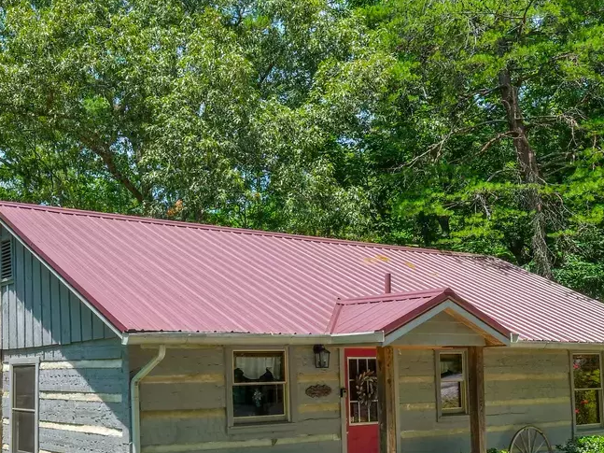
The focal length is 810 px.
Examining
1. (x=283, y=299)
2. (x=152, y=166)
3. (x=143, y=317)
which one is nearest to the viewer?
(x=143, y=317)

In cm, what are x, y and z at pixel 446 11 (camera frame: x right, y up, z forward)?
(379, 560, 2194)

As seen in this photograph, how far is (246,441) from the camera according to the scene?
10.2 m

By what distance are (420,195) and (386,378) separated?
14.0 m

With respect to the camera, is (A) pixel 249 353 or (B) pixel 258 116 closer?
(A) pixel 249 353

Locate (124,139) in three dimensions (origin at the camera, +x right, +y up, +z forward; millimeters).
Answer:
(-5396, 2594, 24682)

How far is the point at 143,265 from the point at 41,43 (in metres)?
13.0

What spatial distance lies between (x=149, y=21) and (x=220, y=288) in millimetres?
15174

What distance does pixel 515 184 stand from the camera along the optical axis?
21.6m

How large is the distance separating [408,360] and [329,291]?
1.61 meters

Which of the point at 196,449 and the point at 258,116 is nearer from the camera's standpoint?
the point at 196,449

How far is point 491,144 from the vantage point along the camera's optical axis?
23178 millimetres

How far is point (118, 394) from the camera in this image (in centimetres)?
959

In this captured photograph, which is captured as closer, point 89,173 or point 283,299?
point 283,299

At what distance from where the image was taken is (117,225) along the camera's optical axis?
504 inches

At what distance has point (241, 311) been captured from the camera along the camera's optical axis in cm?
1033

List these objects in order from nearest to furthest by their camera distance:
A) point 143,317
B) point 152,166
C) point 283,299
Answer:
point 143,317
point 283,299
point 152,166

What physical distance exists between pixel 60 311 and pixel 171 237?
2.62 metres

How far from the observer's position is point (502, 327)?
11.0 metres

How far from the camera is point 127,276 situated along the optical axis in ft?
34.5

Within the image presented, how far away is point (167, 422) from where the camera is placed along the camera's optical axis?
31.5 feet

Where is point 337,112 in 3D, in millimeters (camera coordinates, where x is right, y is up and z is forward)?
(943, 3049, 22313)

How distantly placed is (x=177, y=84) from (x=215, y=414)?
13.0m
